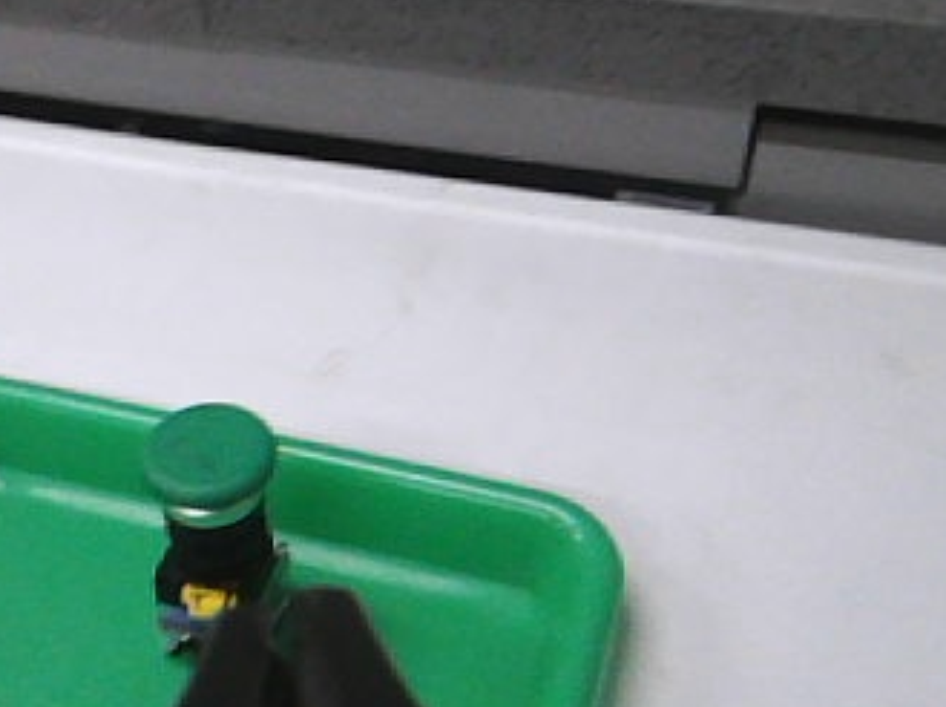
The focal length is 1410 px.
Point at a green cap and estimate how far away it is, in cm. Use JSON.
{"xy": [208, 461], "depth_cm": 38.2}
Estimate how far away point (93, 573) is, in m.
0.456
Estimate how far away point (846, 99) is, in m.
0.517
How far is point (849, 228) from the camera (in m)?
0.569
